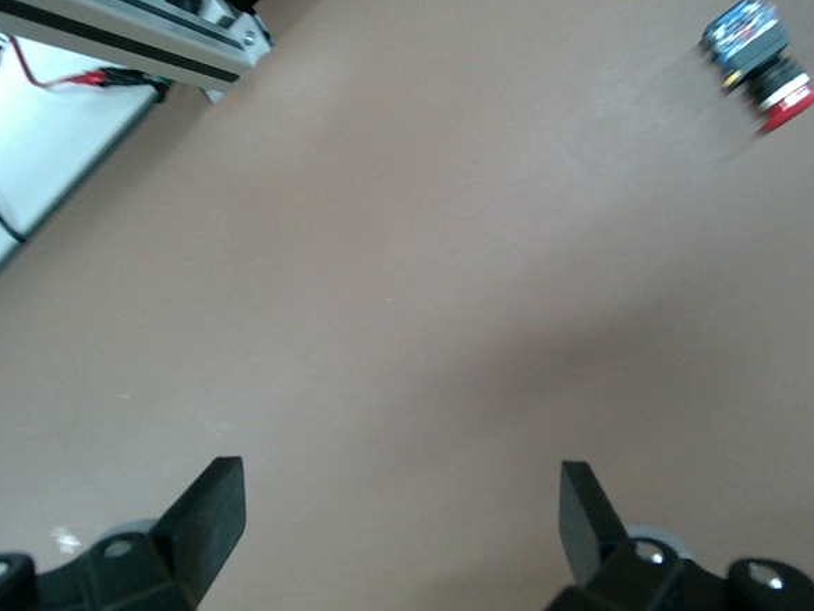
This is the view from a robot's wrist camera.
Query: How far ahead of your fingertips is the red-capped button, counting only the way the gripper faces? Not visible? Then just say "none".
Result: Roughly 0.188 metres
